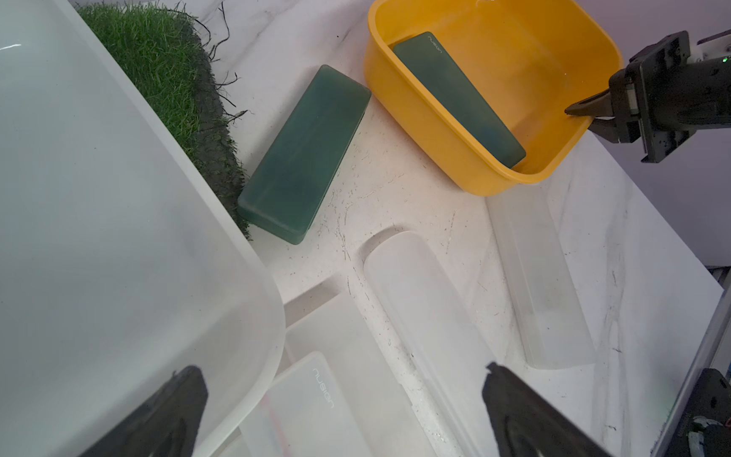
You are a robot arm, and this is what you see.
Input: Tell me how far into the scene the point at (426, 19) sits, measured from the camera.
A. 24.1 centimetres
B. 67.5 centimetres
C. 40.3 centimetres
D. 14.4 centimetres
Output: C. 40.3 centimetres
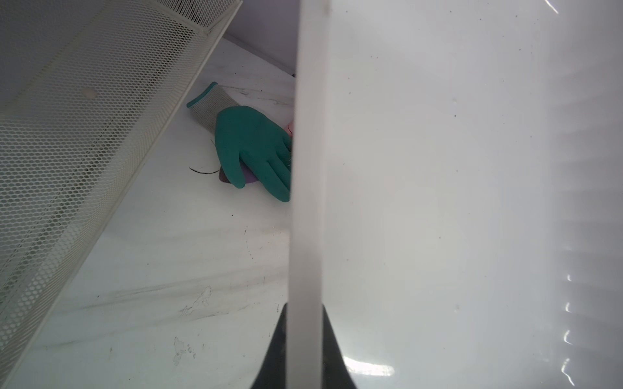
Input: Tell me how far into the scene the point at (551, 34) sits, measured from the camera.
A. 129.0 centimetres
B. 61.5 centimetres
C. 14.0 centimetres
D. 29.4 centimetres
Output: C. 14.0 centimetres
